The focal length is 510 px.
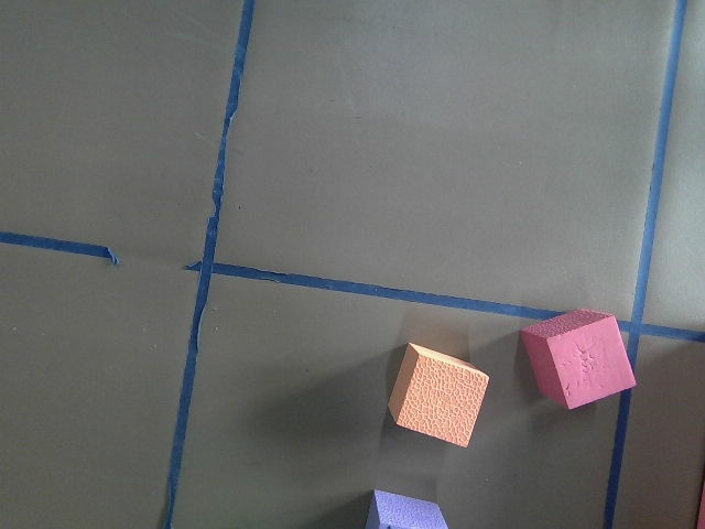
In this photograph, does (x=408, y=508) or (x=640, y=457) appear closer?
(x=408, y=508)

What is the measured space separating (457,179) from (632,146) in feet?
0.55

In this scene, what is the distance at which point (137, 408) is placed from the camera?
0.46 m

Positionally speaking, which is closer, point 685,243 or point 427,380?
point 427,380

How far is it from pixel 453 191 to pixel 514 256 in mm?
83

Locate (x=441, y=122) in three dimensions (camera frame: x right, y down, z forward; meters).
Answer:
(0.080, -0.129, 0.469)

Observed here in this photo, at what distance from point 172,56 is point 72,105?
100 mm

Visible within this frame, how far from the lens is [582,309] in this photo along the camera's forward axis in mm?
470

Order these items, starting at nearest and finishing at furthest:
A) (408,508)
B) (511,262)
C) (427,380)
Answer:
(427,380), (408,508), (511,262)

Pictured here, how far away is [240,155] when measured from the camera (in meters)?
0.46

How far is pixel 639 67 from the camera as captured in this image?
0.48m

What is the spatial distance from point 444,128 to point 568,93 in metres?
0.12

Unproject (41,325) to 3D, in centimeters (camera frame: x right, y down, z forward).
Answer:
(-27.9, 5.6, 45.4)

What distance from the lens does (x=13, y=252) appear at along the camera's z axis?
1.489 feet

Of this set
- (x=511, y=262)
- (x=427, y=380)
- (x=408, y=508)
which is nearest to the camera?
(x=427, y=380)

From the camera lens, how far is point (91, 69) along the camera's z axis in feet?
1.50

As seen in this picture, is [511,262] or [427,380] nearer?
[427,380]

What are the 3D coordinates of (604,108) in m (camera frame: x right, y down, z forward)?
(0.233, -0.144, 0.474)

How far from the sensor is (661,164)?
1.562 feet

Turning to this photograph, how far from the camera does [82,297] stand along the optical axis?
0.46 meters

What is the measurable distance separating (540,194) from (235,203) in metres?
0.28

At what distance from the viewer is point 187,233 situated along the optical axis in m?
0.46

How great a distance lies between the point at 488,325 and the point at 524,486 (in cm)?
15.2
